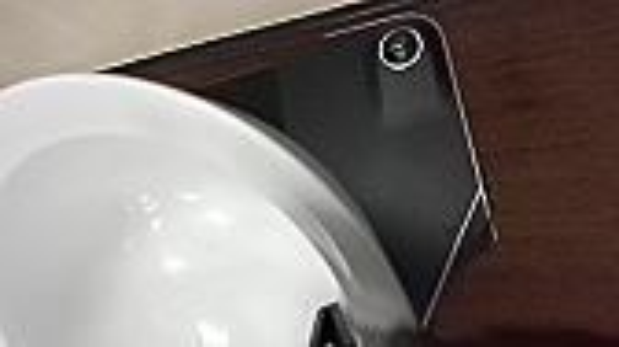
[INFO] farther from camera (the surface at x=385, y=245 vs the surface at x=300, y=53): The surface at x=300, y=53
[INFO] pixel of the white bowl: x=167, y=223
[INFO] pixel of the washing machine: No washing machine in view
